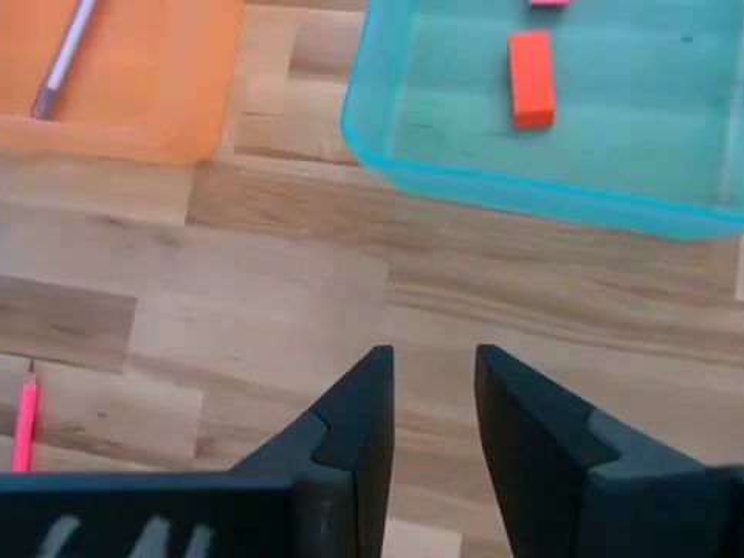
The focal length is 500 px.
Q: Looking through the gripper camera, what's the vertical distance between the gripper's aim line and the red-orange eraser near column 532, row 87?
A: 6 cm up
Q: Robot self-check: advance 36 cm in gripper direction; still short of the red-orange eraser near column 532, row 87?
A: No
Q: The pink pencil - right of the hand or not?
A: No
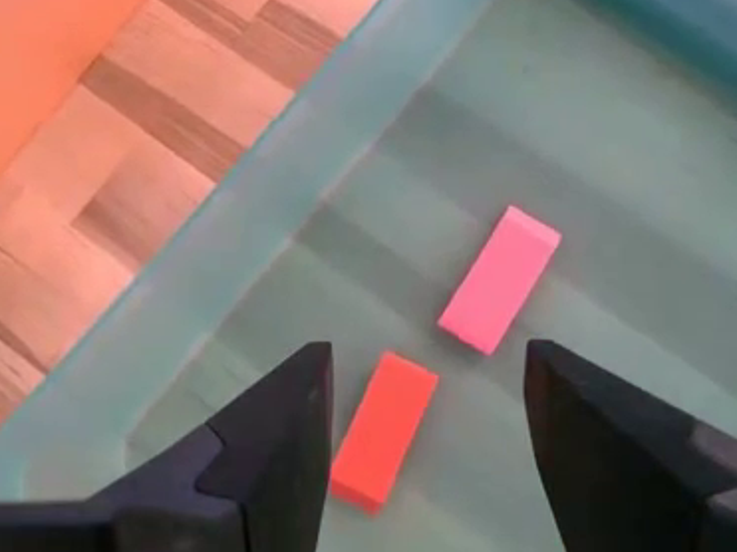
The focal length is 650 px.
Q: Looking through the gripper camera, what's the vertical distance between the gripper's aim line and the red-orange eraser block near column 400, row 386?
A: 6 cm down
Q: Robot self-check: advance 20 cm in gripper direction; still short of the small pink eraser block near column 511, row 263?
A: No
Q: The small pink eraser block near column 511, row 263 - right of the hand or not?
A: Yes
